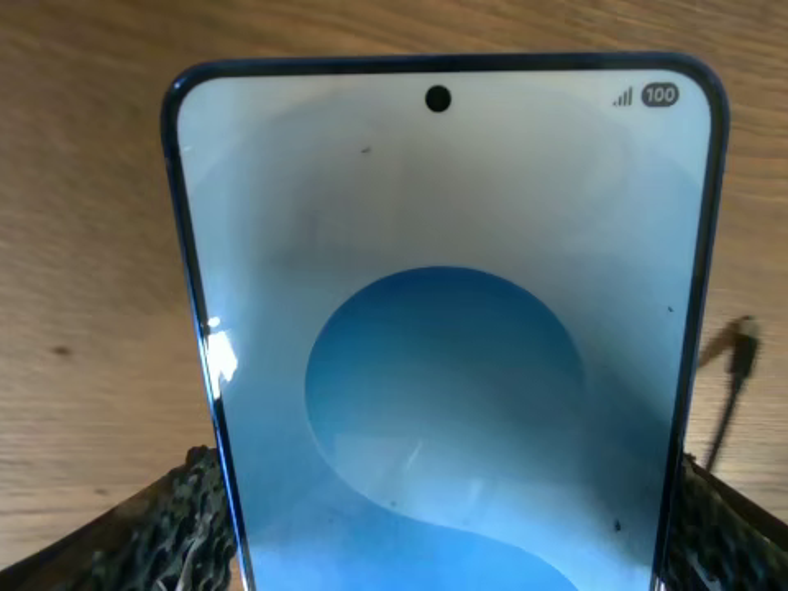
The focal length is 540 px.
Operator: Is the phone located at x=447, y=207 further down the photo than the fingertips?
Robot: No.
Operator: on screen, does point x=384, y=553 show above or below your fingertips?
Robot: Point x=384, y=553 appears below the fingertips in the shot.
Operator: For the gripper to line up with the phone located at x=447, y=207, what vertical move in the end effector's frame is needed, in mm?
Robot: Jog 52 mm up.
